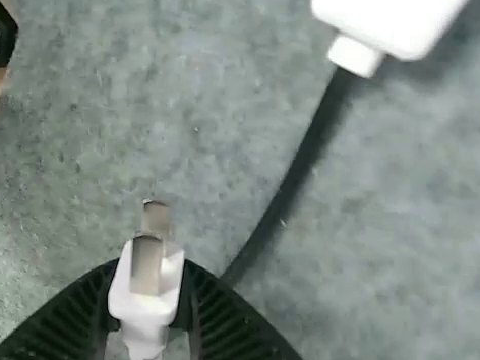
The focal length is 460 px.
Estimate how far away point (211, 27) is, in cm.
13.7
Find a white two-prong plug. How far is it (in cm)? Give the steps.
Position in the image: (146, 284)
Opposite edges: (110, 288), (177, 303)
Span in the image = sqrt((177 - 110)^2 + (303 - 288)^2) = 69 px
Physical span: about 1.7 cm
Distance = focal length * physical span / span in the image = 460 * 1.7 / 69 = 11.3 cm
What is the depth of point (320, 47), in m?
0.125
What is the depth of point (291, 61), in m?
0.130
